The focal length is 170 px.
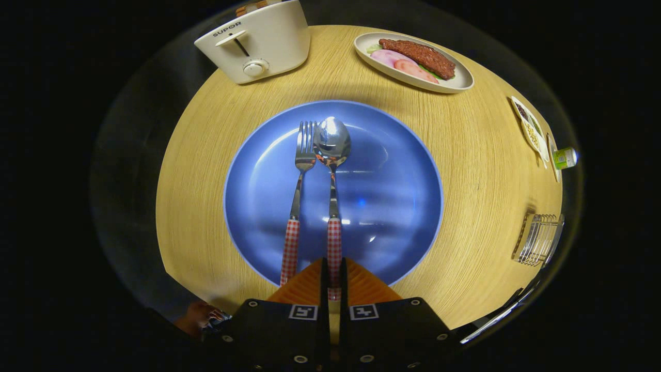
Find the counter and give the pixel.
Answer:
(480, 155)

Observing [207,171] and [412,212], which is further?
[207,171]

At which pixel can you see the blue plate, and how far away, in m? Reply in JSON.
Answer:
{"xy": [403, 206], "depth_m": 0.156}

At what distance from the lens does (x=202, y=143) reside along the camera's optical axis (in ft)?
0.611

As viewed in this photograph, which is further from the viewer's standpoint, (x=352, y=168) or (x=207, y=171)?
(x=207, y=171)

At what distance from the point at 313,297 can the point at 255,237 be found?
10.8cm

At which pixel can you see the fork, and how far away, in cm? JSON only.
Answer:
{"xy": [298, 201], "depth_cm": 15.8}

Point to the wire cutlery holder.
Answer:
(538,239)

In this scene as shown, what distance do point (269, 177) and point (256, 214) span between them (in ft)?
0.152

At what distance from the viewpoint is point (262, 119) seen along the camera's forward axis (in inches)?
7.16

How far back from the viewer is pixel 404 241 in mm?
151

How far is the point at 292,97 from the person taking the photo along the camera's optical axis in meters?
0.181

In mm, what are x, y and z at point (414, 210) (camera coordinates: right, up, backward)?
(78, -19, -153)

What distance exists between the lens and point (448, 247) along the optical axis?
0.160m

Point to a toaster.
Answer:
[258,41]

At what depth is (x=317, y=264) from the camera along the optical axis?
12.7 cm

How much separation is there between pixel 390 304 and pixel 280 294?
0.208ft

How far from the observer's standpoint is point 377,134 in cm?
15.8

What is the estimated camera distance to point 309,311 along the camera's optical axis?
0.061m

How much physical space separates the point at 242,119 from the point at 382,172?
19.5 centimetres

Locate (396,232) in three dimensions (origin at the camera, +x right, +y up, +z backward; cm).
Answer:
(6.0, -4.4, -15.5)
